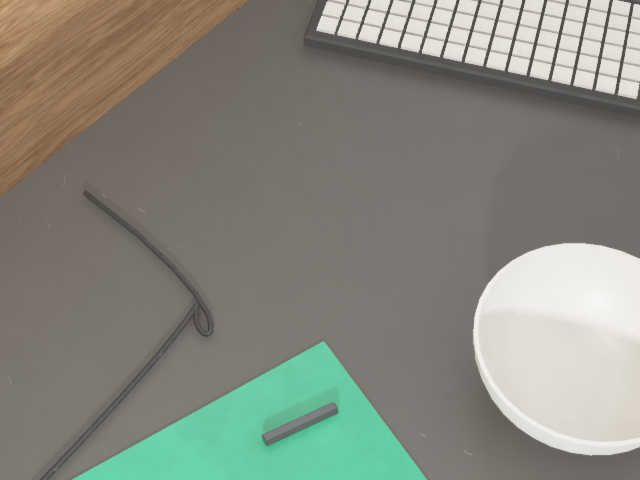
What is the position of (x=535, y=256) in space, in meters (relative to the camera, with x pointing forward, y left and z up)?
(0.901, -0.157, -0.012)

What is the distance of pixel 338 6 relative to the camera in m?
1.106

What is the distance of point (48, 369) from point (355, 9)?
0.426 metres

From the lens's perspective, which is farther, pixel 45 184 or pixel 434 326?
pixel 45 184

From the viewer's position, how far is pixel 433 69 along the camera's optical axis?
1.079 metres

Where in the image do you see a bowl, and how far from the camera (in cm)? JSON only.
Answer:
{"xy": [565, 346], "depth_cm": 92.6}

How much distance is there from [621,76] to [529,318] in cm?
26.4

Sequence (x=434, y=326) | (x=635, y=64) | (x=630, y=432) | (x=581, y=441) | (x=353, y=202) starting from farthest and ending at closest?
1. (x=635, y=64)
2. (x=353, y=202)
3. (x=434, y=326)
4. (x=630, y=432)
5. (x=581, y=441)

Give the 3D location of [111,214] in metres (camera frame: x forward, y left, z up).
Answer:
(0.984, 0.165, 0.020)

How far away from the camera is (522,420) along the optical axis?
0.826 meters

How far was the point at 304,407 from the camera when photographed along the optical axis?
0.894 metres

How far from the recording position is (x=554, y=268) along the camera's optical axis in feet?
3.008

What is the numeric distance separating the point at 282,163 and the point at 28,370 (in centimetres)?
26.8

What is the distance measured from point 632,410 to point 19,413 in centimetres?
44.0

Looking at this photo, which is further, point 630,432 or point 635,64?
point 635,64

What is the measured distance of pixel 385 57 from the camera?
108.3cm

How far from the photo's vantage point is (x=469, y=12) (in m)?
1.106

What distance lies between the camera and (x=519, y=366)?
2.995 feet
